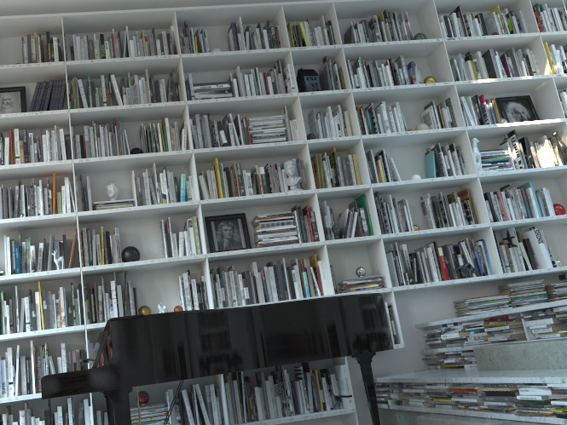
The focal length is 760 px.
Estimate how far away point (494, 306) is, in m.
5.460
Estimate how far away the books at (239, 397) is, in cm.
502.2
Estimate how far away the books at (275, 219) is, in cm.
546.6
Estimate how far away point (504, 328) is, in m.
4.470
